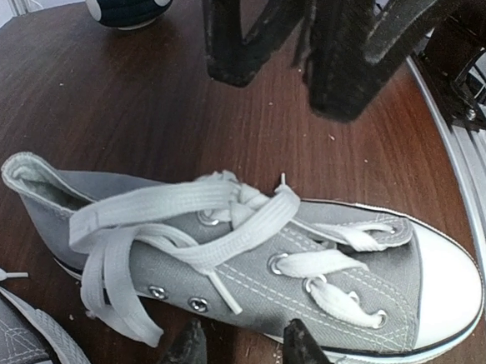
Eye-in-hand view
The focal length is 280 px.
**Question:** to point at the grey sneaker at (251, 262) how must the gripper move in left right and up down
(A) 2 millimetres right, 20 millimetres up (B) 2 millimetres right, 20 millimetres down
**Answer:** A

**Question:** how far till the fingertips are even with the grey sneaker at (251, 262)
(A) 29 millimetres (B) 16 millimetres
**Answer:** B

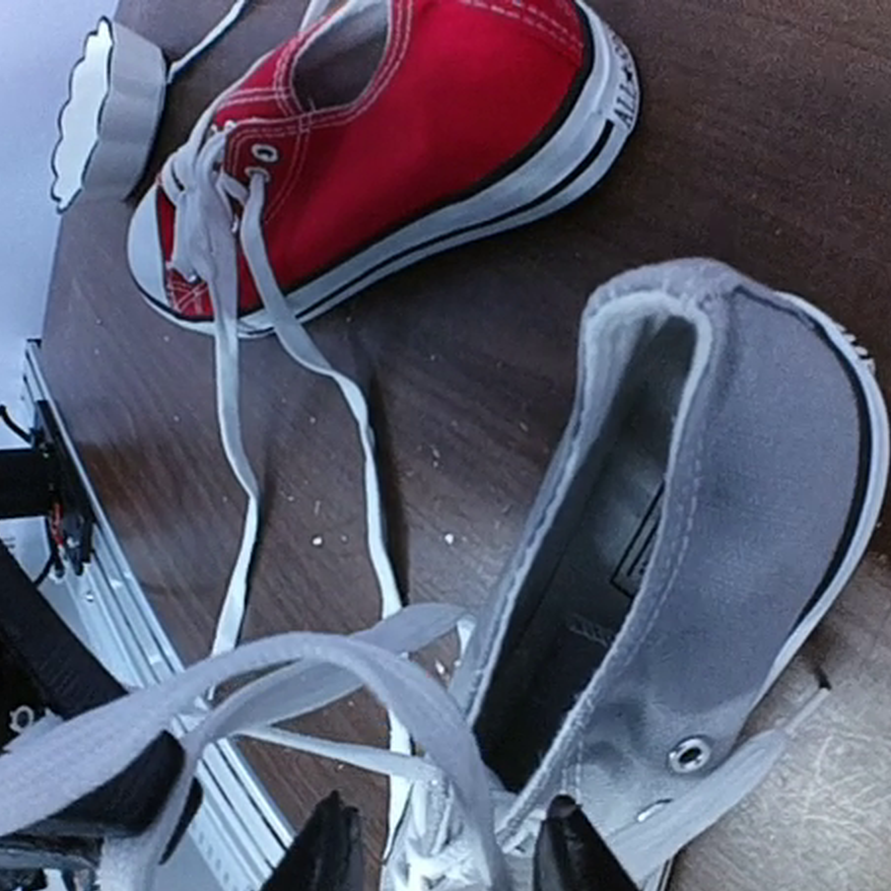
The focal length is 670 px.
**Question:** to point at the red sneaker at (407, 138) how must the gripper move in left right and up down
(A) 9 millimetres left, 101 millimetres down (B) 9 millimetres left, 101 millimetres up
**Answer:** B

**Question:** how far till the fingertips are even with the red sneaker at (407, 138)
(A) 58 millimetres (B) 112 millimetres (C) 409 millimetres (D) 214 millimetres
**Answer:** B

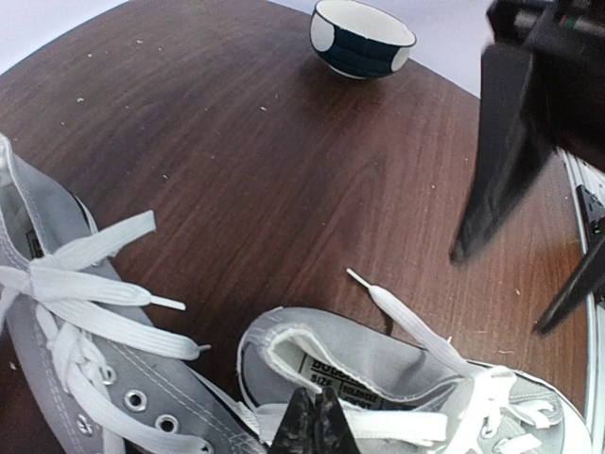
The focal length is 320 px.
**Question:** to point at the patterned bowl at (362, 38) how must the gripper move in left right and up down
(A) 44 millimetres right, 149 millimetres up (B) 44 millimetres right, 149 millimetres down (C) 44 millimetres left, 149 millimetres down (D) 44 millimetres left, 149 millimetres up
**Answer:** A

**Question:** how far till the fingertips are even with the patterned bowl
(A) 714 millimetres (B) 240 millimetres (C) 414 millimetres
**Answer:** B

